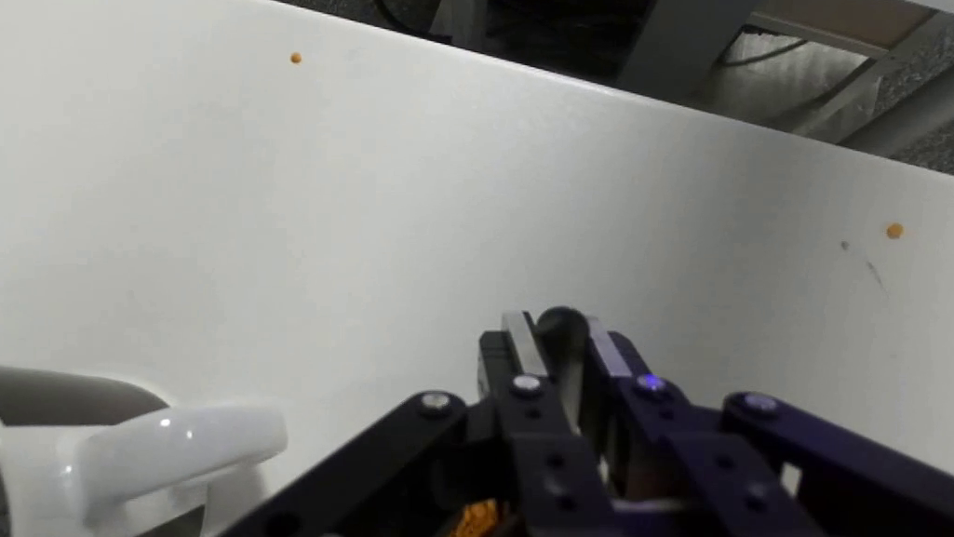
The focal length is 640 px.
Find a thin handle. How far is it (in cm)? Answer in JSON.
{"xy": [177, 444], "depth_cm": 14.8}
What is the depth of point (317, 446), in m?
0.22
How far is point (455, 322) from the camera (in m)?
0.23
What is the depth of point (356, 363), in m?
0.23
